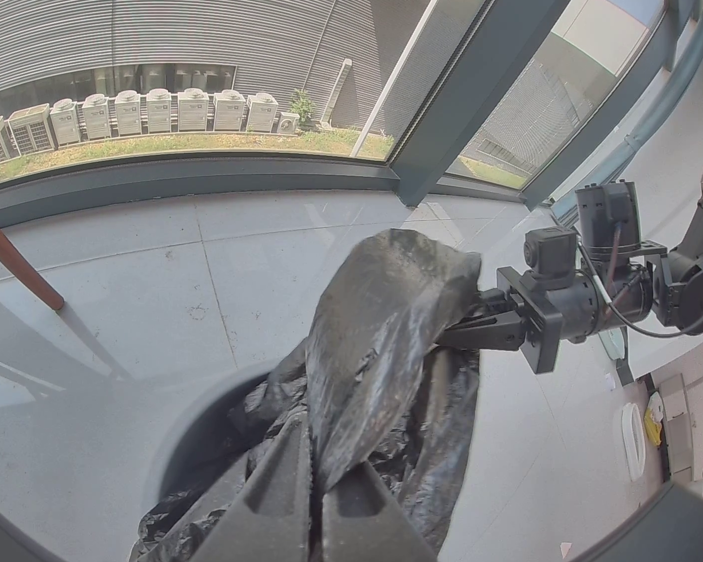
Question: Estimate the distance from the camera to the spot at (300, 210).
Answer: 62.8 centimeters.

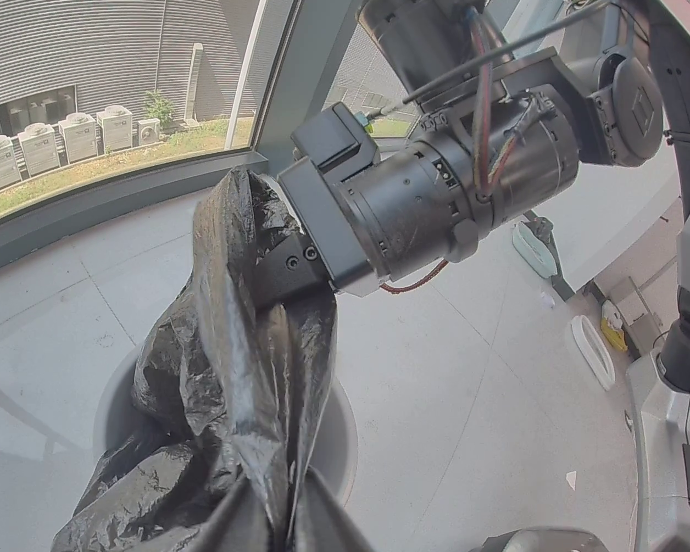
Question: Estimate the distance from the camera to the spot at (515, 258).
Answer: 166.7 centimeters.

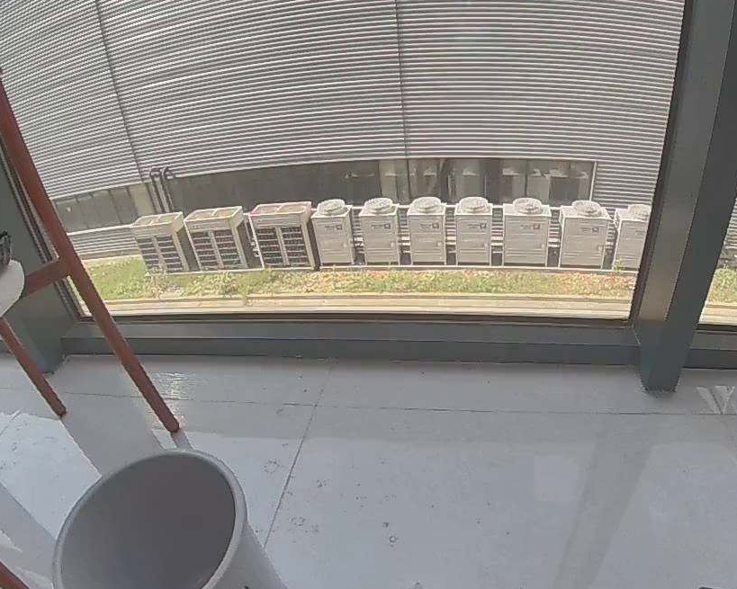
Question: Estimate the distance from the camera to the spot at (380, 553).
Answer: 61.4 centimeters.

